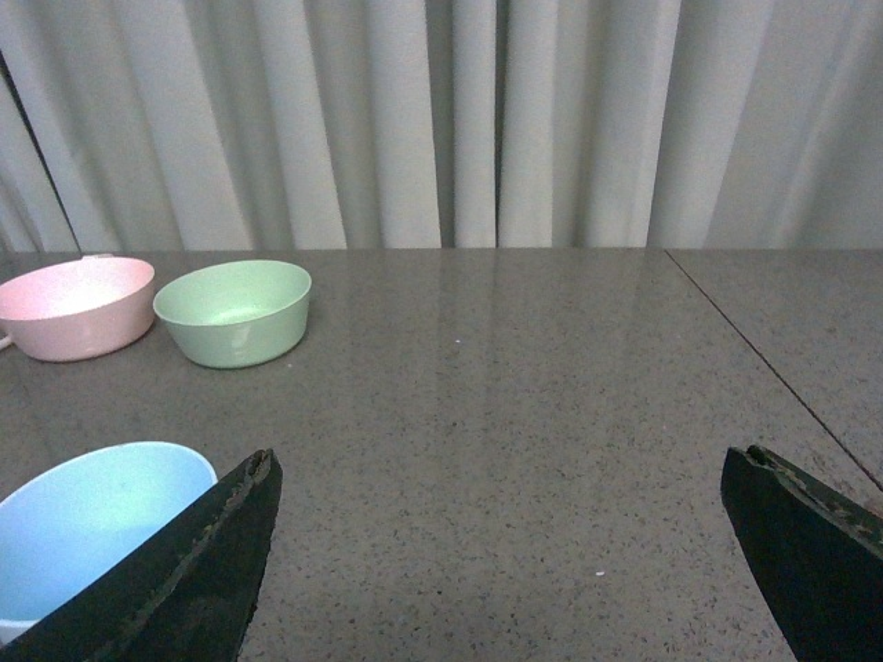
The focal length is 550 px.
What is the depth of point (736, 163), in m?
0.588
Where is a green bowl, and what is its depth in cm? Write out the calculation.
Position in the image: (235, 327)
Opposite edges: (157, 314), (306, 314)
Size in the image = 306 - 157 = 149 px
Actual size ≈ 10.7 cm
Distance = focal length × actual size / size in the image = 550 × 10.7 / 149 = 39.5 cm
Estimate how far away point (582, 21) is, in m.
0.515
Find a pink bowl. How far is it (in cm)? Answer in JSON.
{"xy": [75, 320], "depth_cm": 39.4}
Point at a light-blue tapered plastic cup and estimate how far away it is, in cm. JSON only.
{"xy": [72, 523], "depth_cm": 21.4}
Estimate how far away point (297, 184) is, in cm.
57.9
